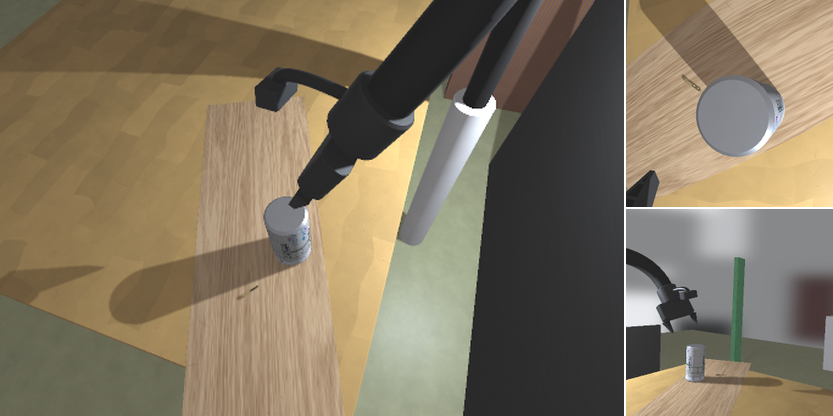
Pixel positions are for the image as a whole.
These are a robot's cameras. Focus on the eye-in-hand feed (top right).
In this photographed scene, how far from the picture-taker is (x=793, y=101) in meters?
0.273

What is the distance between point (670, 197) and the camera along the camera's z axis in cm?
33.8

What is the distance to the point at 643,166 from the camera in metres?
0.353

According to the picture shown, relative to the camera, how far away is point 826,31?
0.256 m

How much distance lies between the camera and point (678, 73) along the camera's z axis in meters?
0.324

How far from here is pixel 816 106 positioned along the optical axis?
0.264 m
